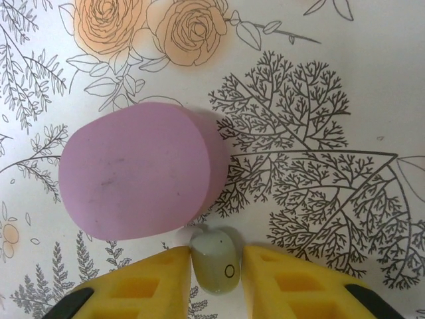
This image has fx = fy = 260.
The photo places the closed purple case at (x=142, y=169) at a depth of 7.7 cm.
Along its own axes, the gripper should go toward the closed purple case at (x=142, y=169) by 2.2 cm to the left and 3.6 cm up.
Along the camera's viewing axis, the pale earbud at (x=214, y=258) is 9.0 cm out.
